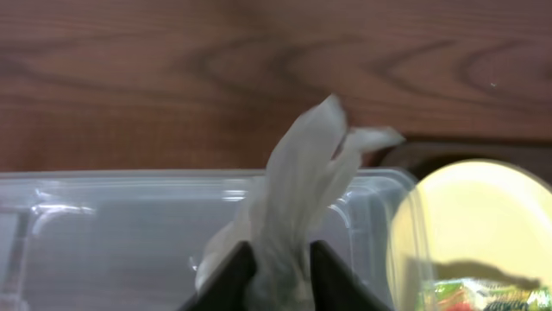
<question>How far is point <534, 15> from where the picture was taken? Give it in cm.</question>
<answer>32.6 centimeters</answer>
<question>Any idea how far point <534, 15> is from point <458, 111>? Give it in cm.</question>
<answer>16.2 centimeters</answer>
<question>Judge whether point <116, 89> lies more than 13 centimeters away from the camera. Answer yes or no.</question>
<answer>yes</answer>
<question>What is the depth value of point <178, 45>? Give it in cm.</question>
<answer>30.0 centimeters</answer>
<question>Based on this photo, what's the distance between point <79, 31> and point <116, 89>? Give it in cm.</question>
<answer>8.2 centimeters</answer>
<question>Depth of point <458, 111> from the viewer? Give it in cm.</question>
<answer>29.6 centimeters</answer>
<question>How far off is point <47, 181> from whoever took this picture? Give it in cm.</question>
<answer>26.2 centimeters</answer>
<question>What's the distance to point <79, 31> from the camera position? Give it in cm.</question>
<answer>29.9 centimeters</answer>
